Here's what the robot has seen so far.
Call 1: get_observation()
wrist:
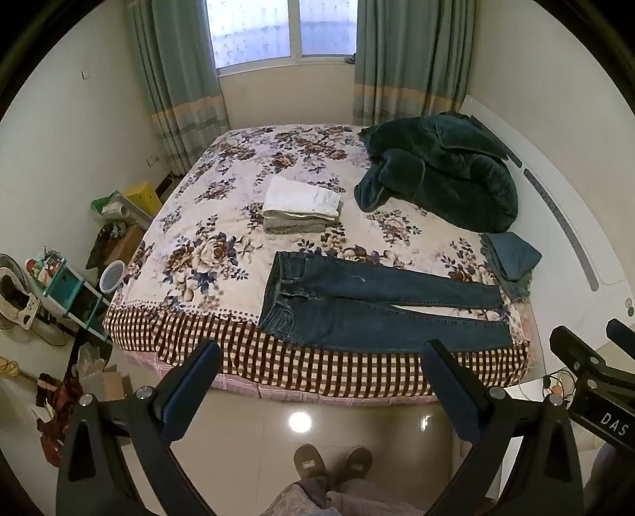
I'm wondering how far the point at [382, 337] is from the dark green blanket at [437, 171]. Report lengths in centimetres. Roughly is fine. Approximately 78 cm.
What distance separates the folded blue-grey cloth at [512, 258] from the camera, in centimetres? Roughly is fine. The folded blue-grey cloth at [512, 258] sits about 81 cm away.
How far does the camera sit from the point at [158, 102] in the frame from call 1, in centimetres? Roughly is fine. 147 cm.
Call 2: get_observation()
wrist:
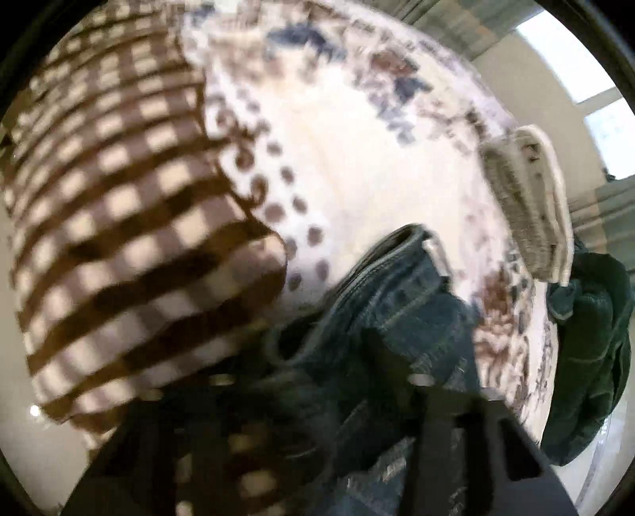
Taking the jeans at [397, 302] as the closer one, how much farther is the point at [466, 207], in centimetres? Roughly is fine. Approximately 13 cm.
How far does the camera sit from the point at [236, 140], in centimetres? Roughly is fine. Around 14 cm.
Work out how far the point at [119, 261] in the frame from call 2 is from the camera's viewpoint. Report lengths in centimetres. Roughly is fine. Somewhere near 9 cm.
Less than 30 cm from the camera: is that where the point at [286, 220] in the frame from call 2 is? yes
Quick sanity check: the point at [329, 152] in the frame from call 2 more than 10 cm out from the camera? yes
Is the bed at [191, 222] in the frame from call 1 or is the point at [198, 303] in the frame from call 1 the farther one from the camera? The bed at [191, 222] in the frame from call 1, it's more distant.
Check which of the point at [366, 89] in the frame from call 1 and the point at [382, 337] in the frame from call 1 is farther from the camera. The point at [366, 89] in the frame from call 1 is further away.
